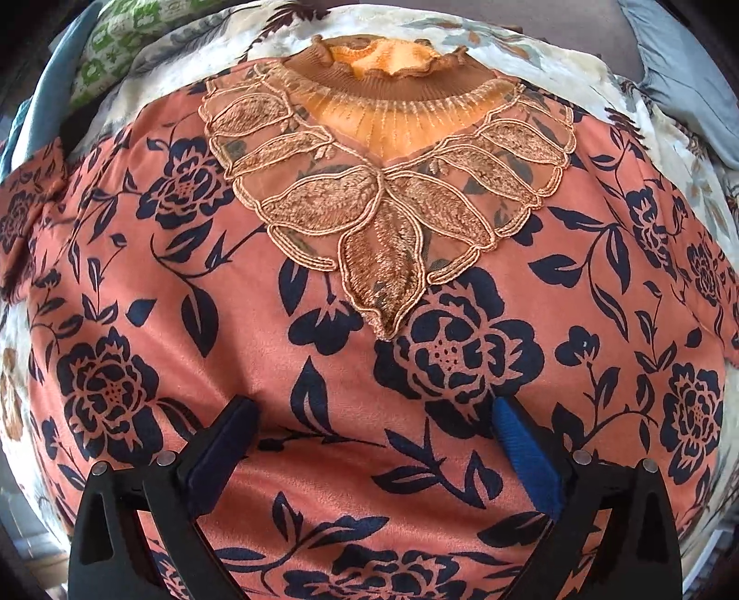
sensor-to-point [163, 126] distance:
12.9 centimeters.
point [179, 234] farther than point [488, 446] by:
2.0 centimeters.
greater camera distance (point [569, 460], point [573, 364]):
Point [573, 364].
point [438, 342] z distance from camera:
11.4 centimeters.
